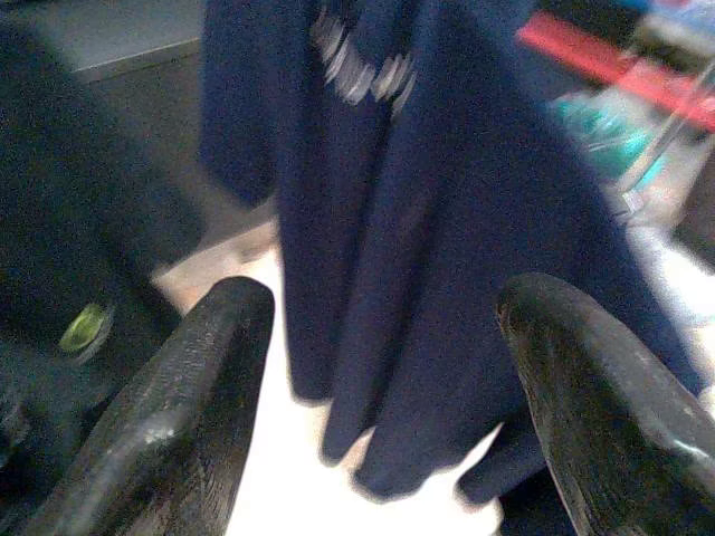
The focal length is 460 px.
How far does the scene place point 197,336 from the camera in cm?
6.9

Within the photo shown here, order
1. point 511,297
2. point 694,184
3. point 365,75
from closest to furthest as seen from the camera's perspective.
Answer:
point 511,297, point 365,75, point 694,184

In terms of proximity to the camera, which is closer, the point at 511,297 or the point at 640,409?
the point at 640,409

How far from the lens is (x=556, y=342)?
0.255 ft

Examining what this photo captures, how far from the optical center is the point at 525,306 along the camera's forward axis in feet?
0.299

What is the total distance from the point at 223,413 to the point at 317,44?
0.242 m

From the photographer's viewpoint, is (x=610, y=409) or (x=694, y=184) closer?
(x=610, y=409)

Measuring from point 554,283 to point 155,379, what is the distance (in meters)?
0.075

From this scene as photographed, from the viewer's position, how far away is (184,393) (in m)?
0.060

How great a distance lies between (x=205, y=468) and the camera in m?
0.063

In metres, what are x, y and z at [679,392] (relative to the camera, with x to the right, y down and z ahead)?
(0.043, 0.017, 0.061)

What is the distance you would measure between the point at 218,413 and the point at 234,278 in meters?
0.031

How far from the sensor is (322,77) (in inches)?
10.55

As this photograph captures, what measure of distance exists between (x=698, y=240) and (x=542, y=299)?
3.625 feet

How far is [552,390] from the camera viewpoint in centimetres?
7.9

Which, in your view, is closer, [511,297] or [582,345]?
[582,345]

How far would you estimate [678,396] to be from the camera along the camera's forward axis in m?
0.060

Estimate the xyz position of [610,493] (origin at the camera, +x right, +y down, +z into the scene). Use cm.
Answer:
(3.5, 3.2, 6.3)

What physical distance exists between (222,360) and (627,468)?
0.058 metres

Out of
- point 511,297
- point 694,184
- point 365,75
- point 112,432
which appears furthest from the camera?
point 694,184

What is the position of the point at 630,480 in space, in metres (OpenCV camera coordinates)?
(0.036, 0.029, 0.060)

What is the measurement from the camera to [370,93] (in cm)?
25.5
